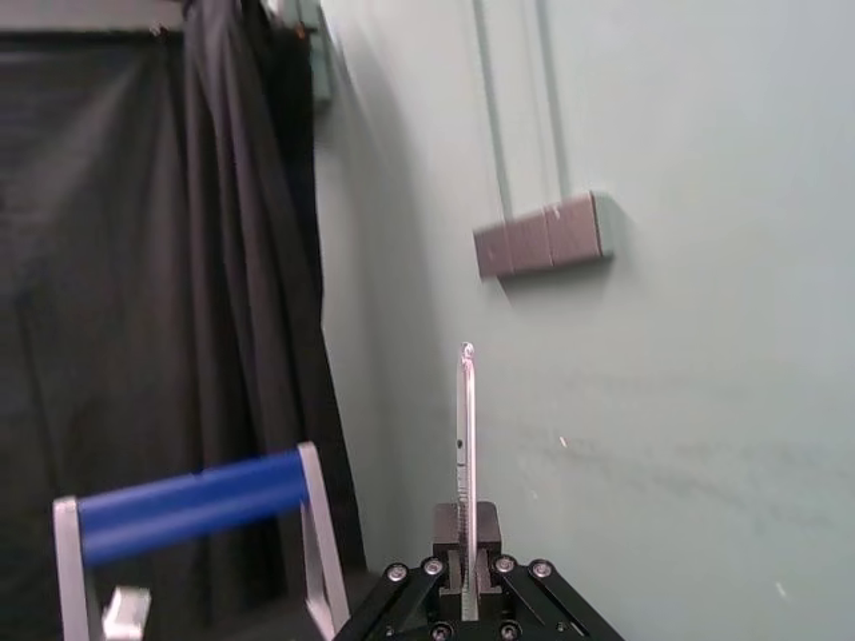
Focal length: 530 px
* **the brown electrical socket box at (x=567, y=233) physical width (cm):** 9
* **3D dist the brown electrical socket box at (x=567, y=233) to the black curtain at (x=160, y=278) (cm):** 93
